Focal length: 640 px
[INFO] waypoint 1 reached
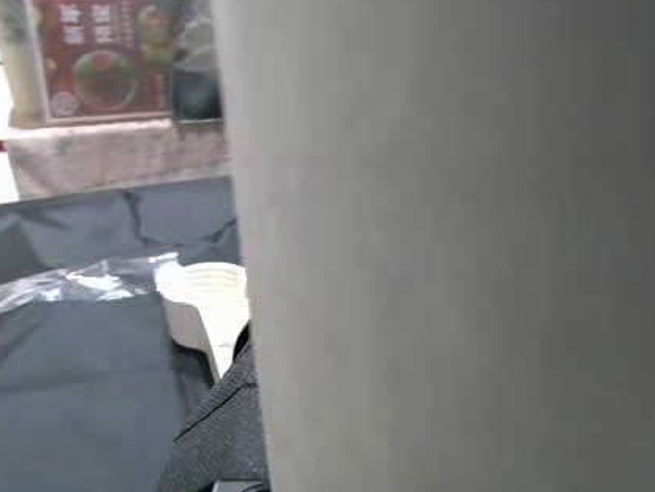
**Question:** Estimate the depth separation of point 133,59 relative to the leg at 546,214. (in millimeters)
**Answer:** 918 mm

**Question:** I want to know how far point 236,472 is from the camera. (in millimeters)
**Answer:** 69 mm

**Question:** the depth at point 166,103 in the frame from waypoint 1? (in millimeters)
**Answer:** 999 mm

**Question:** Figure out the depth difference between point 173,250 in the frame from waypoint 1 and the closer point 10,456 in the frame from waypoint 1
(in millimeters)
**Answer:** 208 mm

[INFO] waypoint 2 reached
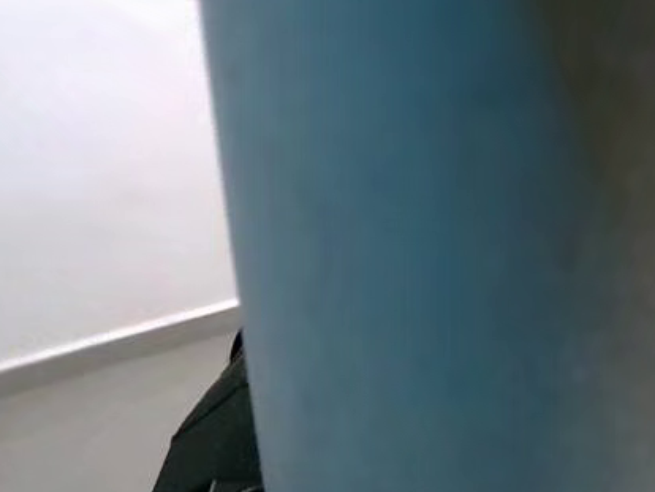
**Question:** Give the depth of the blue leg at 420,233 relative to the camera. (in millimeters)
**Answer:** 48 mm

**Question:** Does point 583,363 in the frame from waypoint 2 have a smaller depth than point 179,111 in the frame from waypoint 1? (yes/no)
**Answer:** Yes

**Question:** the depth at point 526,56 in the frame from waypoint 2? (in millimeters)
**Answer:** 44 mm

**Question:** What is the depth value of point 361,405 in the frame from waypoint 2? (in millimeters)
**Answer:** 56 mm

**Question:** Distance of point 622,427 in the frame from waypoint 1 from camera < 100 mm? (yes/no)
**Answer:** Yes

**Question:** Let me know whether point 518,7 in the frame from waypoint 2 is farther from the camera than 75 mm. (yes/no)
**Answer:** No

